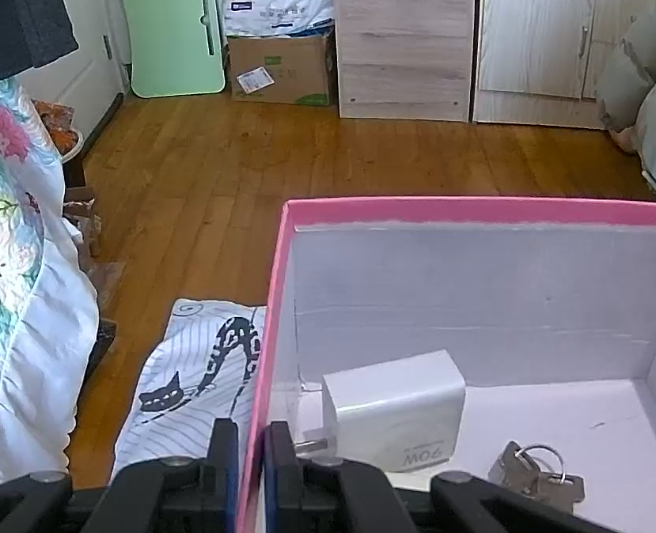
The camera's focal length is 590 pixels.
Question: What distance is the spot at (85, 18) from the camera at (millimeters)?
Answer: I'd estimate 1857 millimeters.

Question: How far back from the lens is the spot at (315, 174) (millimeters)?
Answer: Maybe 1732 millimeters.

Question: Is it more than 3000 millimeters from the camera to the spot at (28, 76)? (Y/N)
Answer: N.

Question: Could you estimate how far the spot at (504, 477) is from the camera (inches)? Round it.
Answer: 10 inches or so.

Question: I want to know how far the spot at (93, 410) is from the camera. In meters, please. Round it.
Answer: That's 1.05 meters.

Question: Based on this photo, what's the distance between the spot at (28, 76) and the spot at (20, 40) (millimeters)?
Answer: Close to 1014 millimeters.

